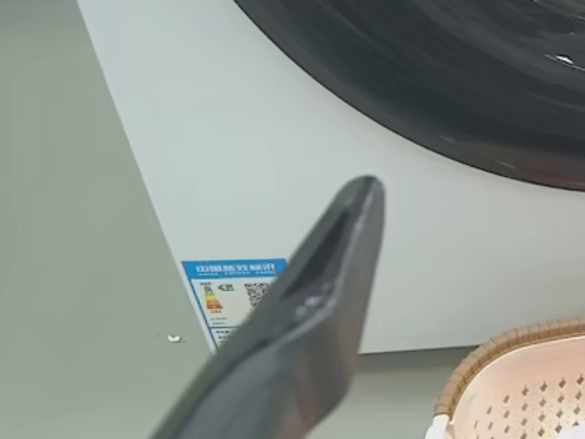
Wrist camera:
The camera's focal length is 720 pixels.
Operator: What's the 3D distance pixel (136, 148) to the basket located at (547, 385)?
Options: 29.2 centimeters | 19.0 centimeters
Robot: 29.2 centimeters
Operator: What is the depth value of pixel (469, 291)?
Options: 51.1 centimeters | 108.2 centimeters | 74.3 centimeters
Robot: 51.1 centimeters
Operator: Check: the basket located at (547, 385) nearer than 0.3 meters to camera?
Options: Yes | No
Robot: No
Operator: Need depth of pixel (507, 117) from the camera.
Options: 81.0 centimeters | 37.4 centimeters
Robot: 37.4 centimeters
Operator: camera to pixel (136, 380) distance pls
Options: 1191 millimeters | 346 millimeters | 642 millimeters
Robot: 642 millimeters
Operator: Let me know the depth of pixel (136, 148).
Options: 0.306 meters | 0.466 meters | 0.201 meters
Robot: 0.466 meters
